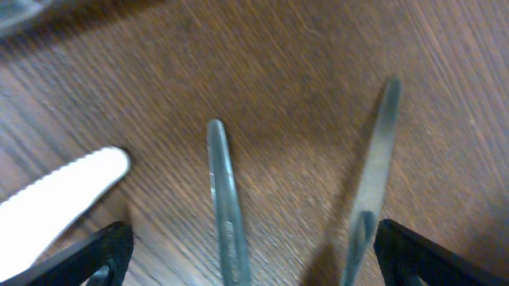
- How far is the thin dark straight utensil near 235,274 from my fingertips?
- It measures 28 mm.
